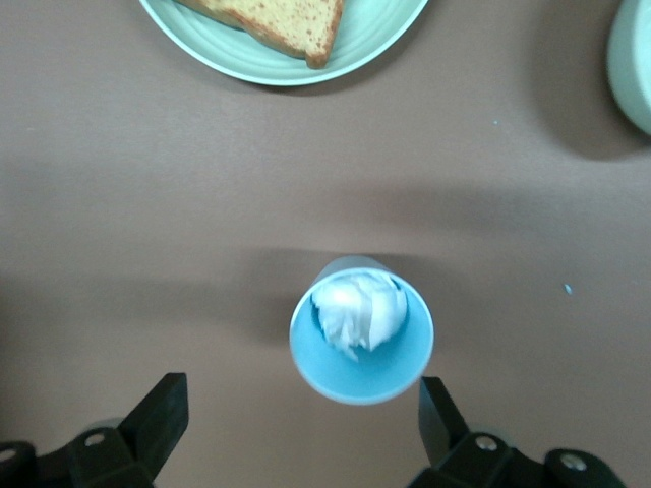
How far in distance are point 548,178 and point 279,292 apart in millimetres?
208

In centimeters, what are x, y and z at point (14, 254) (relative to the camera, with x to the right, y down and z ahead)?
(-23.2, 0.5, 28.8)

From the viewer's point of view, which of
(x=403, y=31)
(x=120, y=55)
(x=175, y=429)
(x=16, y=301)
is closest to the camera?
(x=175, y=429)

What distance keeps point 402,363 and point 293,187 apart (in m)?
0.137

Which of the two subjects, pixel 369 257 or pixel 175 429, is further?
pixel 369 257

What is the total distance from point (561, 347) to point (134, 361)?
32.9 cm

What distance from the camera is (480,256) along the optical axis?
0.936 feet

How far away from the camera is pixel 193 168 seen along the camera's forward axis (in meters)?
0.275

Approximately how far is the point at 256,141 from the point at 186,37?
0.075m

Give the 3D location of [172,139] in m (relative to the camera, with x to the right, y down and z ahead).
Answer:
(-0.108, -0.075, 0.271)

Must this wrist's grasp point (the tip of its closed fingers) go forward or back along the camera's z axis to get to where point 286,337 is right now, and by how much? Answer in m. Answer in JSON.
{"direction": "forward", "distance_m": 0.135}

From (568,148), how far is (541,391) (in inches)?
7.27

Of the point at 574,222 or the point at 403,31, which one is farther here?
the point at 574,222

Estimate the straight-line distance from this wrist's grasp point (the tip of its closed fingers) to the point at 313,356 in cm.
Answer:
7.9

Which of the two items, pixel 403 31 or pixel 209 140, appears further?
pixel 209 140

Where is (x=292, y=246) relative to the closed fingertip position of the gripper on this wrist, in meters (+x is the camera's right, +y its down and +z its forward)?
(-0.016, -0.064, 0.121)

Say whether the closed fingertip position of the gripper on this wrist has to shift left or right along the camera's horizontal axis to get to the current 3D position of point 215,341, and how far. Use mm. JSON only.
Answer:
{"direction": "left", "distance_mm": 76}

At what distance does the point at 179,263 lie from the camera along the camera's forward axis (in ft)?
0.947

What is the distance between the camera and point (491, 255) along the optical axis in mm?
285

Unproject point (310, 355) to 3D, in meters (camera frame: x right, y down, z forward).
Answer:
(-0.011, 0.065, 0.240)

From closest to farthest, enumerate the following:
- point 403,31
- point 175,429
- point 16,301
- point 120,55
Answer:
point 175,429
point 403,31
point 120,55
point 16,301

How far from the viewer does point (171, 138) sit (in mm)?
271

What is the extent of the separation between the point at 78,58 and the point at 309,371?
254 mm

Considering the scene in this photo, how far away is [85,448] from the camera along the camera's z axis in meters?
0.100

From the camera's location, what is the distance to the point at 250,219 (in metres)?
0.282

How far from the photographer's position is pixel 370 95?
0.866 feet

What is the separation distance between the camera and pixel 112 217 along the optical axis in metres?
0.282
